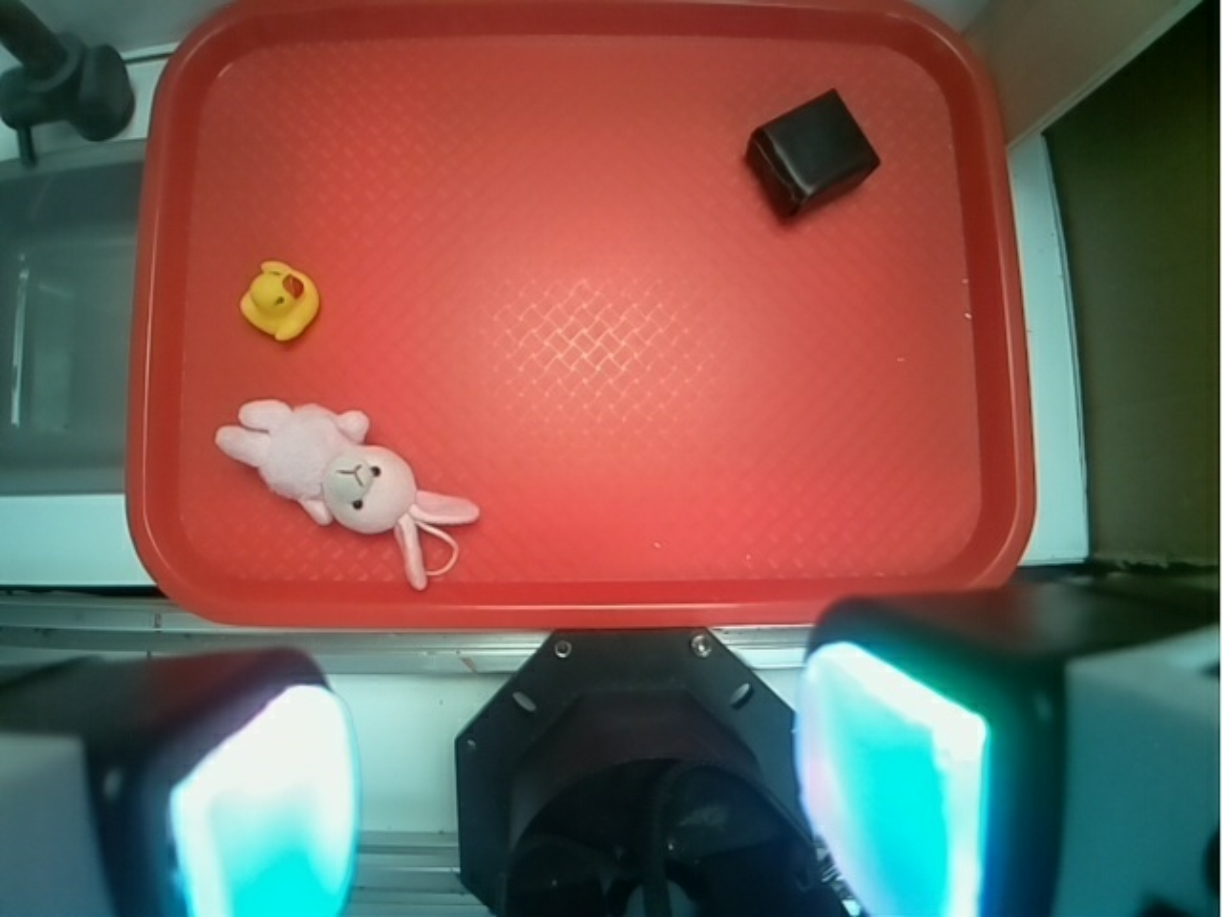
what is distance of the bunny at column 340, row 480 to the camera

251 millimeters

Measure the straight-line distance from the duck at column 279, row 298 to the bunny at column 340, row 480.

87 millimeters

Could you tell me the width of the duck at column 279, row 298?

29 millimeters

